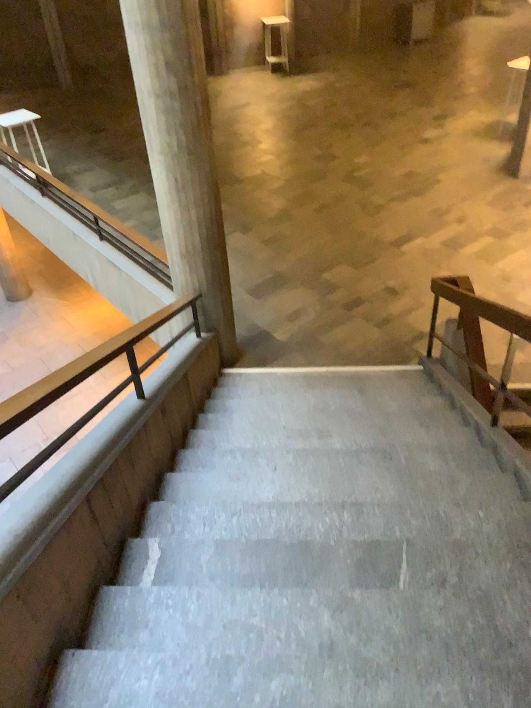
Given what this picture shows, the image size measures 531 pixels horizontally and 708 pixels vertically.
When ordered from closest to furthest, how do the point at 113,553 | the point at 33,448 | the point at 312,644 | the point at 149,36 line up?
the point at 312,644 < the point at 33,448 < the point at 113,553 < the point at 149,36

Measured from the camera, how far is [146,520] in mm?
2807

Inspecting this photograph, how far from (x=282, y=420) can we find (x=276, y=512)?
4.46 ft

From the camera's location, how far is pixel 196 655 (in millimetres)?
1904

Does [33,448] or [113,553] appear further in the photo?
[113,553]

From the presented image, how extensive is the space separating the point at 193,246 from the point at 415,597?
347 centimetres

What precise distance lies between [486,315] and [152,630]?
2727mm

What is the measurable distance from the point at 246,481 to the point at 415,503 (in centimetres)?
90

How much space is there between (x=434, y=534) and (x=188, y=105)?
11.2 feet

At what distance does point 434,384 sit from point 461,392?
38cm

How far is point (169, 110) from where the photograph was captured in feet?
14.3

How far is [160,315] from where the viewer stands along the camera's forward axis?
352 centimetres

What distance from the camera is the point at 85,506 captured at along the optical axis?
2217mm

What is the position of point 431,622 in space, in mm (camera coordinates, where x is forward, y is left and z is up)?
(2053, -585, -965)

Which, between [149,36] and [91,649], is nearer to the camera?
[91,649]

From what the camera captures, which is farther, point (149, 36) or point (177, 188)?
point (177, 188)

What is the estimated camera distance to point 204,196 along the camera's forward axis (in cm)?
477

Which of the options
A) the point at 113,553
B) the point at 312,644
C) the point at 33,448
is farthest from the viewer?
the point at 113,553

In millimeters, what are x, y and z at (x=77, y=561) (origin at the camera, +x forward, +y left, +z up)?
(2096, 667, -768)

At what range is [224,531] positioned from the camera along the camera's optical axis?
8.80ft

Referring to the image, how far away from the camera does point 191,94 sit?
4.33 m

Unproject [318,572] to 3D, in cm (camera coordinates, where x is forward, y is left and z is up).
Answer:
(235, -22, -91)

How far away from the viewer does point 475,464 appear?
3.33m
